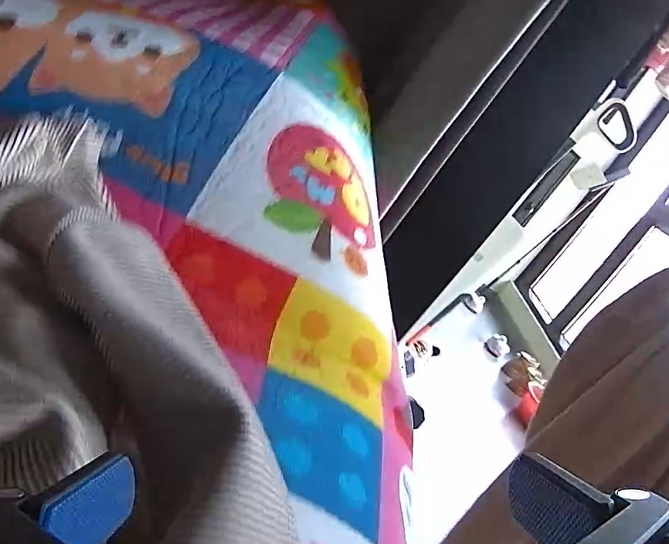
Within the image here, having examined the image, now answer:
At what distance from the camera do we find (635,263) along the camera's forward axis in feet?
9.36

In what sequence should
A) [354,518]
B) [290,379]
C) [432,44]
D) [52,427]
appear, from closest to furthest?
[52,427] < [354,518] < [290,379] < [432,44]

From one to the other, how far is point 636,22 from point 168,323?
3.620ft

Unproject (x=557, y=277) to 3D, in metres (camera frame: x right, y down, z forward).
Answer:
(1.347, 0.019, 3.320)

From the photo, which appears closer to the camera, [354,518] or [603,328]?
[354,518]

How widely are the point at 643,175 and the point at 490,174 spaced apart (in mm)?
2427

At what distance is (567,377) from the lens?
0.91 m

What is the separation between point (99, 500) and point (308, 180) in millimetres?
405

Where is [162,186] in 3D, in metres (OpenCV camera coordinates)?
(-0.132, -0.067, 0.429)

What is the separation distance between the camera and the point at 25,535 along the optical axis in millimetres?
65

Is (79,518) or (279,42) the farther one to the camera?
(279,42)

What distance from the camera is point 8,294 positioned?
0.27 metres

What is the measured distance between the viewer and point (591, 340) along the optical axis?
35.75 inches

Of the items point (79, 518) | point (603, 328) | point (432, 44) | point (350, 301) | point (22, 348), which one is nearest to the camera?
point (79, 518)

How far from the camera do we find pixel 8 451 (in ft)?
0.59

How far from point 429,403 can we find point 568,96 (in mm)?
1253

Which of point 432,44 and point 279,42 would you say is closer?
point 279,42

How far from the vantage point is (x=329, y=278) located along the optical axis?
450 millimetres

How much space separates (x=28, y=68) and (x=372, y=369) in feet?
1.25

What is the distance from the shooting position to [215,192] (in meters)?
0.44

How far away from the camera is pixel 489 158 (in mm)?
1085

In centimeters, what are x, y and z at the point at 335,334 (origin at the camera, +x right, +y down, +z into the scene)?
(0.1, 4.7, 43.0)

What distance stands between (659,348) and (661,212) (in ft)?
8.01
